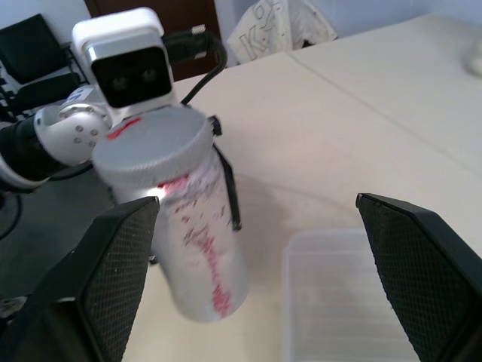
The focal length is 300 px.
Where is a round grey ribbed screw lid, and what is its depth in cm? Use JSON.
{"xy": [124, 160], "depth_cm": 11.8}
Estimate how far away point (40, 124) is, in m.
0.257
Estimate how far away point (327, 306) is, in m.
0.232
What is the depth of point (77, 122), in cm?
25.3
